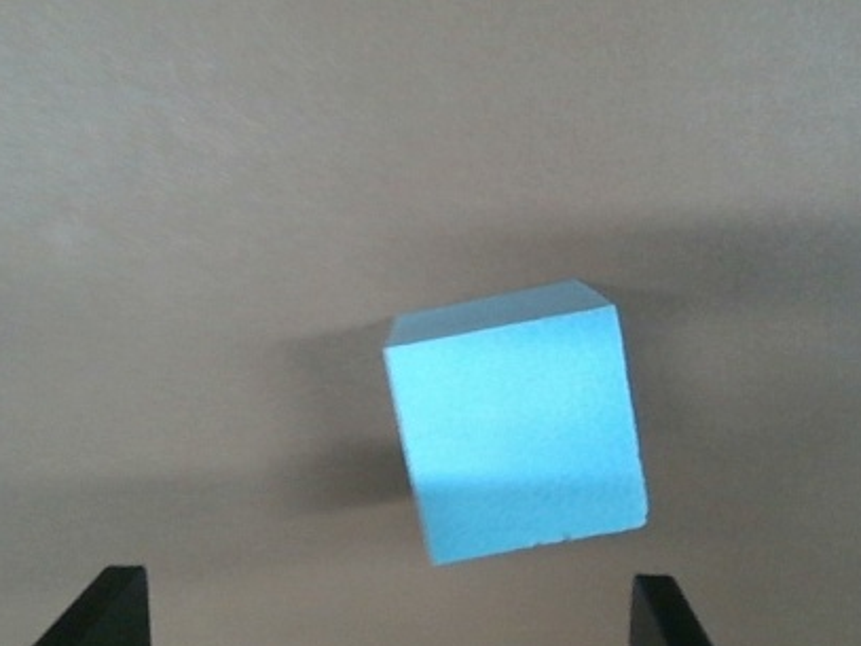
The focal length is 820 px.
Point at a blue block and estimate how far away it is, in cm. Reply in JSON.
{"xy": [508, 386], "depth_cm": 20.3}
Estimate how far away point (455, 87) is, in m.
0.261
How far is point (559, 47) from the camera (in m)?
0.261
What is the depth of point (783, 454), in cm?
27.9
